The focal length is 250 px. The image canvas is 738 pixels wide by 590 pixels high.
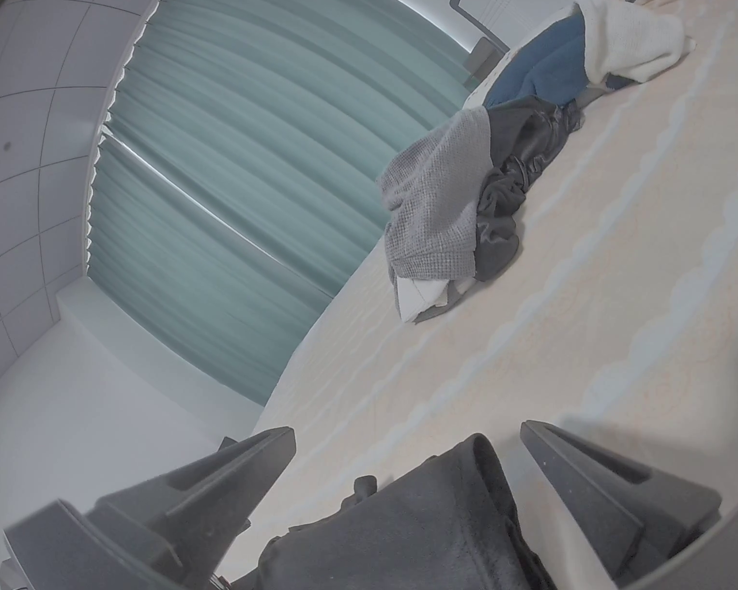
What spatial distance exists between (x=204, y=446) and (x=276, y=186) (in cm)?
258.0

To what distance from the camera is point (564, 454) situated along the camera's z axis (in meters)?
0.055

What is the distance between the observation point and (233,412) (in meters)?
2.253

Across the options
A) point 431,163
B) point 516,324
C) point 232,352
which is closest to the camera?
point 516,324

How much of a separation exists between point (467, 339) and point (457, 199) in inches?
4.78

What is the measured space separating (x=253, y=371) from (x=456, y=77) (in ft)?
8.831

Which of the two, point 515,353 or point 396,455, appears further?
point 396,455

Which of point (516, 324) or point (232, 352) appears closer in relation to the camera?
point (516, 324)

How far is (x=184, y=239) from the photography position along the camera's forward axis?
1673 millimetres

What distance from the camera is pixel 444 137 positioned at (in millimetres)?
212

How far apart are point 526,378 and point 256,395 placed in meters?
2.739

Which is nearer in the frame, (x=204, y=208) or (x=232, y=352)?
(x=204, y=208)

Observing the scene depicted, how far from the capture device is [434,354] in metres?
0.210

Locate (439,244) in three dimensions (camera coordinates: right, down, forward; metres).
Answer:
(0.054, -0.040, 0.188)

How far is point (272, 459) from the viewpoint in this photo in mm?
76

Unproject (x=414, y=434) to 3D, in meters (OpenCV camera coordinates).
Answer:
(0.032, 0.103, 0.168)

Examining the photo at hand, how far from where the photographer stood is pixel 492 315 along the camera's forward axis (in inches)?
6.80

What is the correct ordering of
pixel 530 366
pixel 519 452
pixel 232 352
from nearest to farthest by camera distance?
pixel 519 452 → pixel 530 366 → pixel 232 352

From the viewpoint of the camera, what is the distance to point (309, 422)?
0.412m

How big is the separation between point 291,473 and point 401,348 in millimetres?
281

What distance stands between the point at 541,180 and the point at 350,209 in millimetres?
1344

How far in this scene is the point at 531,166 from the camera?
0.226m

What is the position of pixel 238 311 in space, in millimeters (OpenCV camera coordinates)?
(-1037, 124, 1909)
